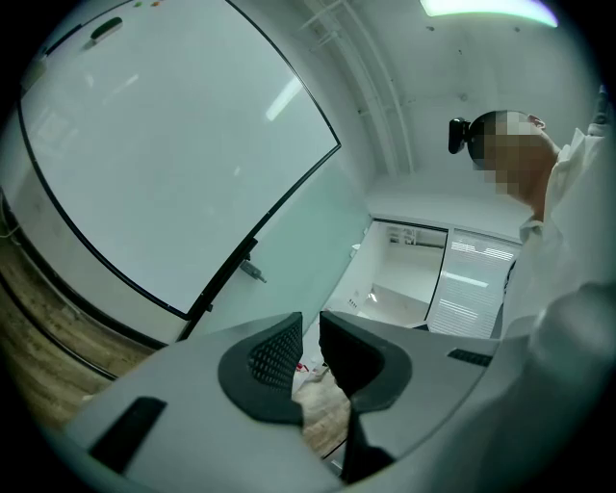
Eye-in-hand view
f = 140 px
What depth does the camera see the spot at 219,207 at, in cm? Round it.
About 38 centimeters.

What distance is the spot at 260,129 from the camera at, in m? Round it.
About 0.40 meters.

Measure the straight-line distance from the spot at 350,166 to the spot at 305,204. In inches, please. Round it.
About 38 inches.

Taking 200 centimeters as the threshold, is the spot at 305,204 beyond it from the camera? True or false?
False.

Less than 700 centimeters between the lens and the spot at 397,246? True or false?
True.

